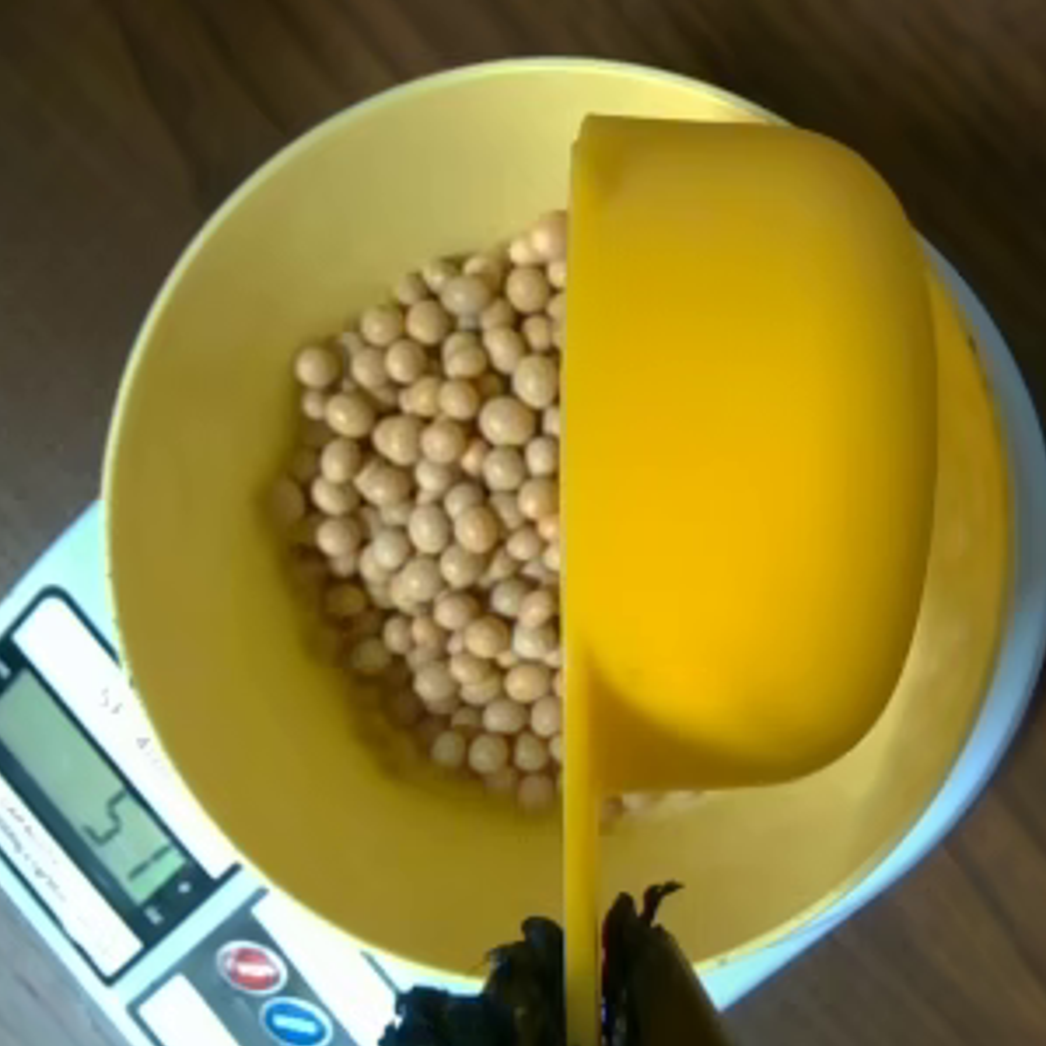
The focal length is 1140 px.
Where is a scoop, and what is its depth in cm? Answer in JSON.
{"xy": [750, 295], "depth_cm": 8.6}
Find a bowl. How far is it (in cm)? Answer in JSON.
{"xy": [421, 173], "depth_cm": 15.6}
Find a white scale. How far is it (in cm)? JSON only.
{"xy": [243, 995], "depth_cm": 23.0}
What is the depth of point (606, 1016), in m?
0.079
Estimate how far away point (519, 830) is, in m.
0.183
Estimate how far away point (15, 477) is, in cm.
24.7
